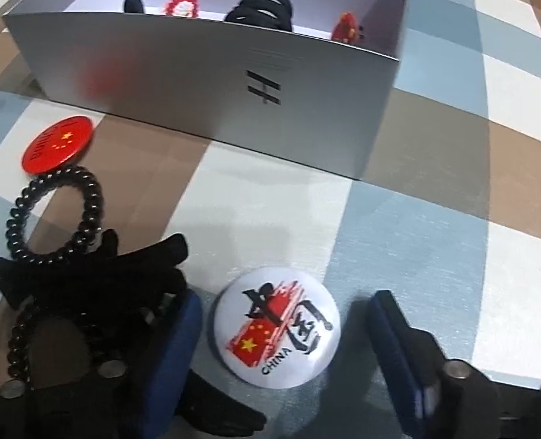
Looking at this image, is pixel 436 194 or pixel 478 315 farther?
pixel 436 194

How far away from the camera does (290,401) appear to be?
11.0 centimetres

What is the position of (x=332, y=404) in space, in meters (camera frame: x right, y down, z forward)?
(0.020, 0.062, 0.109)

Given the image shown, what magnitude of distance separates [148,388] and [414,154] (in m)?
0.138

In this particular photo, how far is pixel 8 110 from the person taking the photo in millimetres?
175

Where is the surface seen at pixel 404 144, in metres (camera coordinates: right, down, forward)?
(0.060, -0.033, 0.153)

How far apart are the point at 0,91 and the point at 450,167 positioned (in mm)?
275

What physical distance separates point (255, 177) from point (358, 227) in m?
0.046

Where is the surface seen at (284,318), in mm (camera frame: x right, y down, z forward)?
(4, 32, 116)

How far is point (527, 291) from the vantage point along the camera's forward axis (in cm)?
12.1

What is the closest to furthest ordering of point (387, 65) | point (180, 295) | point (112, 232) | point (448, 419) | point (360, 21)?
point (448, 419) → point (387, 65) → point (180, 295) → point (112, 232) → point (360, 21)

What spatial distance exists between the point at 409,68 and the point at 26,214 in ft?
0.685

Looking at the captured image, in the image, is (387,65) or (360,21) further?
(360,21)

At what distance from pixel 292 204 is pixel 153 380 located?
3.45 inches

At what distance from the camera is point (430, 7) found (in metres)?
0.206

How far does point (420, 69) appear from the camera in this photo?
0.576ft

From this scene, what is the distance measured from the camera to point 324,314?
11.7cm

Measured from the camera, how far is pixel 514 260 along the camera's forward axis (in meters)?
0.127

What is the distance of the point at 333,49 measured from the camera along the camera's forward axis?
0.306 feet

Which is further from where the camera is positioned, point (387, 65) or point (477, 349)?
point (477, 349)

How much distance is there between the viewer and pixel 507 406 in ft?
0.206

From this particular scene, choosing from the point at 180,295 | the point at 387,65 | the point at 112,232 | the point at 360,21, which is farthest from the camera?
the point at 360,21

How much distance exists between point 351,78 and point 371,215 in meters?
0.058
